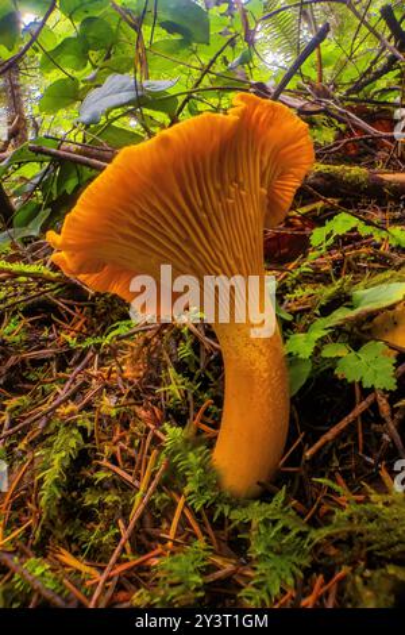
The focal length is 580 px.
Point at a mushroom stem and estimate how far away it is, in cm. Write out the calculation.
Location: (251, 410)
Opposite edges: (247, 496), (251, 324)
Apparent span = √((251 − 247)² + (496 − 324)²) = 172 px
Physical span ≈ 4.3 cm
Depth = focal length × physical span ÷ apparent span = 580 × 4.3 ÷ 172 = 14.5 cm
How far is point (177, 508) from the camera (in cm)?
14.8
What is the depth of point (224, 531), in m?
0.142
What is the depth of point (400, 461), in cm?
14.0
